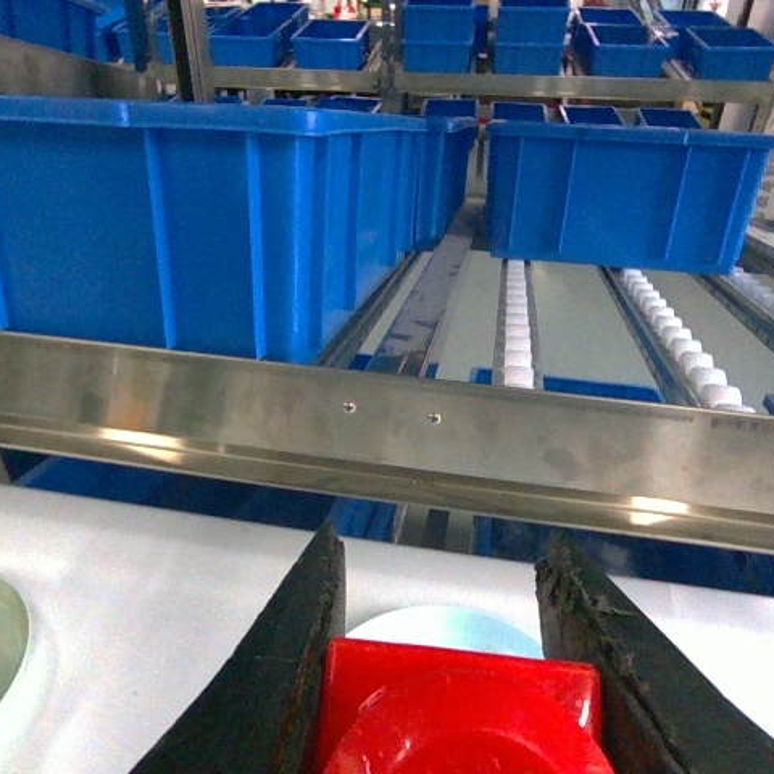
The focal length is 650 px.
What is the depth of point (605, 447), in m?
0.411
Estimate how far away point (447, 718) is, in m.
0.065
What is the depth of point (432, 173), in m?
0.780
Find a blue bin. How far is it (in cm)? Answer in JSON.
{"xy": [41, 216], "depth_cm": 42.3}
